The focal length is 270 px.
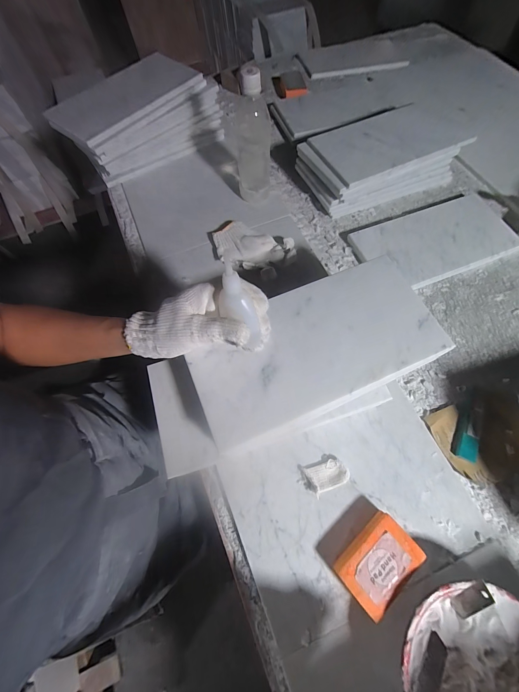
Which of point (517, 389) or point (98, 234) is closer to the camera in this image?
point (517, 389)

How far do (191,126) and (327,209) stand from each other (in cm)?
38.0

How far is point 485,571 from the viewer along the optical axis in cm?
33.9

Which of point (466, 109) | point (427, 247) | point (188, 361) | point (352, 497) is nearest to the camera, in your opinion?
point (188, 361)

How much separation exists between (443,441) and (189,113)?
32.22 inches

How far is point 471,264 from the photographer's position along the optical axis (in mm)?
514

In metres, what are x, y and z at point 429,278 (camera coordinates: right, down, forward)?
(0.312, -0.123, 0.500)

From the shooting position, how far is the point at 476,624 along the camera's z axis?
28.5 centimetres

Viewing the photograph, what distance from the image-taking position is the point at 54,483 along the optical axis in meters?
0.222

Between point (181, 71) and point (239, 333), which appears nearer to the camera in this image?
point (239, 333)

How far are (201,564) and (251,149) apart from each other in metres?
1.300

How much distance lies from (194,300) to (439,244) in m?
0.510

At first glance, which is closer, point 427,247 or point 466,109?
point 427,247

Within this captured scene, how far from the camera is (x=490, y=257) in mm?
520

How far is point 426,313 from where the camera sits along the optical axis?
34.3 cm

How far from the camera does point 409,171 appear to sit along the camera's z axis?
56.0cm

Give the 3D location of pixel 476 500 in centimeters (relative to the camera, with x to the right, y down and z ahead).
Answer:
(29.9, 21.4, 37.7)

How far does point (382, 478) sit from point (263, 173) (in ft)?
1.900

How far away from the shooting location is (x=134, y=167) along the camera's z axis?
0.623 m

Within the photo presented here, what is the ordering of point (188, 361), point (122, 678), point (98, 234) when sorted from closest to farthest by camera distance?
point (188, 361), point (122, 678), point (98, 234)

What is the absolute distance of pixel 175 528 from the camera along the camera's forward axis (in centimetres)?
42.8

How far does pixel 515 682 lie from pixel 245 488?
0.317m

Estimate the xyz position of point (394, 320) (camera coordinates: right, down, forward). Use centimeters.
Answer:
(17.0, -3.2, 34.4)
